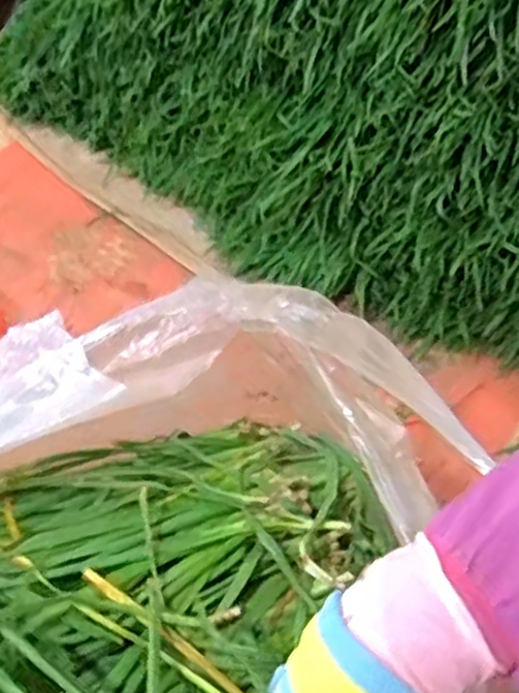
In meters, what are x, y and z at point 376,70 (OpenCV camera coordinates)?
(0.143, -0.338, 0.943)

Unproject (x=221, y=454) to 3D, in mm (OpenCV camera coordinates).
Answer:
(-36, 101, 696)

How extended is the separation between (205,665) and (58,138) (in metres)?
1.14

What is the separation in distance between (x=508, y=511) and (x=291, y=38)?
0.82m

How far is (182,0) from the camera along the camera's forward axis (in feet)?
3.56

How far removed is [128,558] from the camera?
541 millimetres

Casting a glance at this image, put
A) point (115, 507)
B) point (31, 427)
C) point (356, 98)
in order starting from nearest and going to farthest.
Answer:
point (31, 427), point (115, 507), point (356, 98)

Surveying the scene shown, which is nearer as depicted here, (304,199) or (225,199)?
(304,199)

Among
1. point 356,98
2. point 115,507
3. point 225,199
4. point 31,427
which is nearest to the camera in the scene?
point 31,427

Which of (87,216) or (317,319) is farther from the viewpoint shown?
(87,216)

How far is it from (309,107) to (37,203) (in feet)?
1.72

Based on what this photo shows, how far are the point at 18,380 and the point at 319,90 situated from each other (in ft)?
2.13

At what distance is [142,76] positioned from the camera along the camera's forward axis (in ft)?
3.94

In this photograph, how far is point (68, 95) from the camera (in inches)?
52.86

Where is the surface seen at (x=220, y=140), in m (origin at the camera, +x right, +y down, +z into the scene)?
(-0.059, -0.307, 1.144)

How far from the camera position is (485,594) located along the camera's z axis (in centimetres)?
30.1

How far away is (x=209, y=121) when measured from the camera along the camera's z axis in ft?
3.79

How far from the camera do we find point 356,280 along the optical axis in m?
1.09

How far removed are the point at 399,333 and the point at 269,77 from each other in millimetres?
395

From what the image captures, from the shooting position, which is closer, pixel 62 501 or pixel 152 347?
pixel 152 347

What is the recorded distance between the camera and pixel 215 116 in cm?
114.4

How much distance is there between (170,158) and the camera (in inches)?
48.88

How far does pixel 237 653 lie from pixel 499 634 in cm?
23.8
